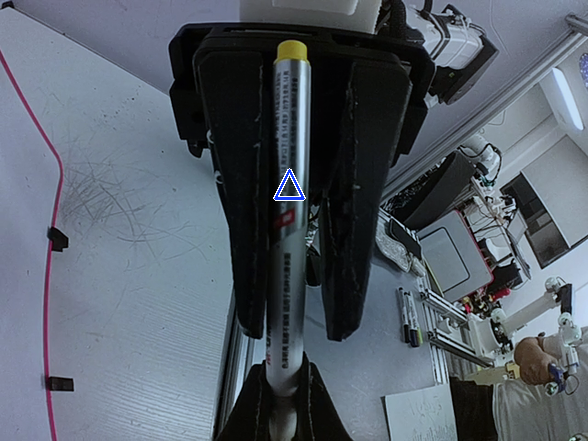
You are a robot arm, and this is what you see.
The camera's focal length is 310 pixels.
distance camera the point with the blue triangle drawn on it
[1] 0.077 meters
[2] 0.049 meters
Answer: [1] 0.077 meters
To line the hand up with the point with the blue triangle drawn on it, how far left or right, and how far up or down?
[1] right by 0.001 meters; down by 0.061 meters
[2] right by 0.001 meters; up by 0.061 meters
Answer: [2] right by 0.001 meters; up by 0.061 meters
